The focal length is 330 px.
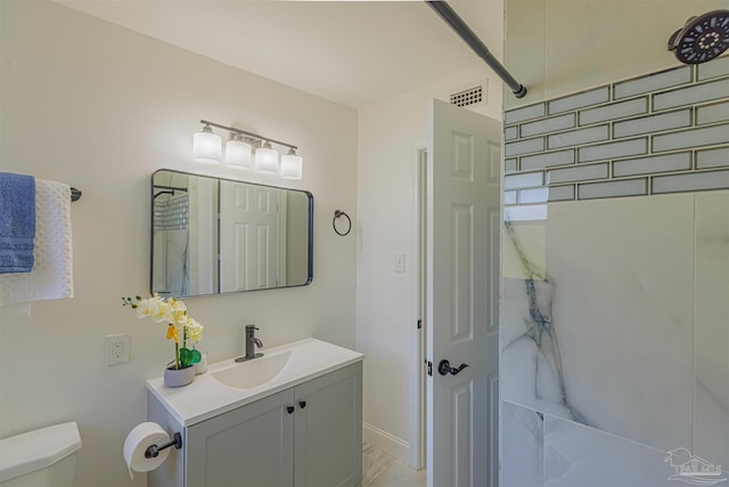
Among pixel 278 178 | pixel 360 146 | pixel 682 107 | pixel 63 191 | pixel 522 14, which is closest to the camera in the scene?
pixel 682 107

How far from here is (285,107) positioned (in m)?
2.11

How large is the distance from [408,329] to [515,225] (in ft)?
4.52

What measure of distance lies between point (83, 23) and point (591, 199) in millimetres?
2041

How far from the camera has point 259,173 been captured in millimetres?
1976

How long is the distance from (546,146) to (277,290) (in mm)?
1650

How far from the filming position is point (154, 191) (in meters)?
1.59

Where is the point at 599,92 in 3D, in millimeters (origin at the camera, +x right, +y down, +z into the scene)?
(604, -386, 855)

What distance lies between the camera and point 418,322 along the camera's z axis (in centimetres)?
217

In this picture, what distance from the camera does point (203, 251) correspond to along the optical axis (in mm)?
1756

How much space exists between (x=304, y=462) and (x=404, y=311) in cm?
103

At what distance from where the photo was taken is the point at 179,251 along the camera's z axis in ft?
5.48

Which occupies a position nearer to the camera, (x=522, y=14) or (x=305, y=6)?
(x=522, y=14)

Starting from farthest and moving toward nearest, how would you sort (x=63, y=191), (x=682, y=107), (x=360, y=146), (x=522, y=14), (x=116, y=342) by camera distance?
(x=360, y=146)
(x=116, y=342)
(x=63, y=191)
(x=522, y=14)
(x=682, y=107)

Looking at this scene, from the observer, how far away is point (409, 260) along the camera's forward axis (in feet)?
7.25

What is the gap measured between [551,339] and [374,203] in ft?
5.50

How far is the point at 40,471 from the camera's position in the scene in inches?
45.2

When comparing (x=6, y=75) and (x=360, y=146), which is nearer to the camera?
(x=6, y=75)

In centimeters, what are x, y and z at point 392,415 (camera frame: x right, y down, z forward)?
(19, 119, 231)

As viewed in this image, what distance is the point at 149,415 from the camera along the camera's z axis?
155 cm

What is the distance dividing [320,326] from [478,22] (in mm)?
1940

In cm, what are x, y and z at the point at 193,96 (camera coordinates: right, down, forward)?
(-89, -76, 173)

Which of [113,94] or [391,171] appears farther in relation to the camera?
[391,171]
